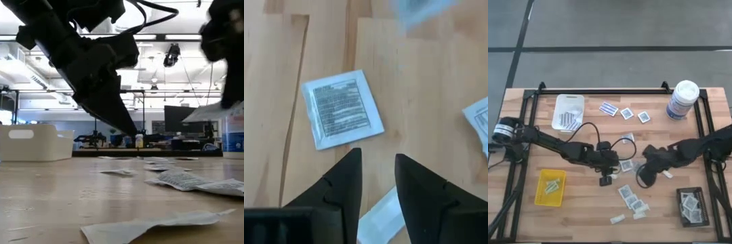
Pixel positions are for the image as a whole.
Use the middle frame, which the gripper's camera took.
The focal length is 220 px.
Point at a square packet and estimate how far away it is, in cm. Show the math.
Location: (341, 108)
Endpoints: (308, 117), (373, 99)
Apparent size = √((373 − 308)² + (117 − 99)²) = 67 px
Actual size ≈ 5.2 cm
Depth = focal length × actual size / apparent size = 220 × 5.2 / 67 = 17.1 cm
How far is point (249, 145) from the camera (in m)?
0.158
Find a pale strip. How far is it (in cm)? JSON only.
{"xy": [377, 218], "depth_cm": 14.4}
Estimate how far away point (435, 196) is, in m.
0.065
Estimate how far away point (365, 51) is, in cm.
18.6
